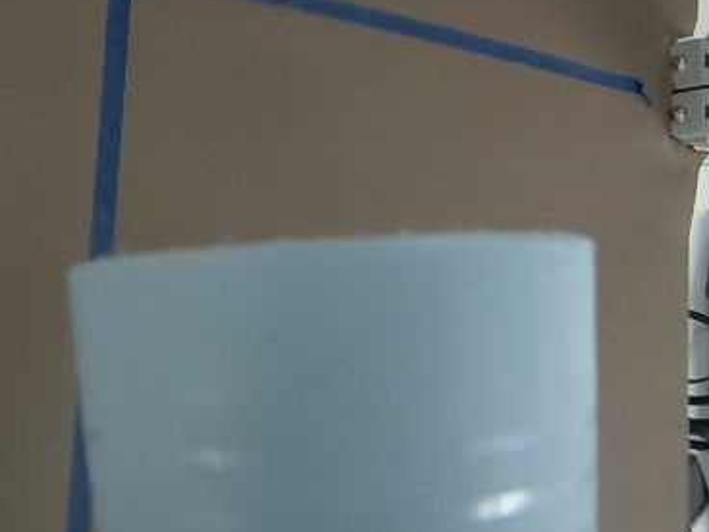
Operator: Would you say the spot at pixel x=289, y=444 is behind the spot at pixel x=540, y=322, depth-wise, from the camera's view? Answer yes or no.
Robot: no
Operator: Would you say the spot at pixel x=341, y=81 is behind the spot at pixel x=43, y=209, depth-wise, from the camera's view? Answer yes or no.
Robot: yes
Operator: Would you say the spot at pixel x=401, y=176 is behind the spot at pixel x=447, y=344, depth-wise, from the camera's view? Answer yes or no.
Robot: yes
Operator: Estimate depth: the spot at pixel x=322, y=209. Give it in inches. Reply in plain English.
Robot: It's 16.2 inches away.
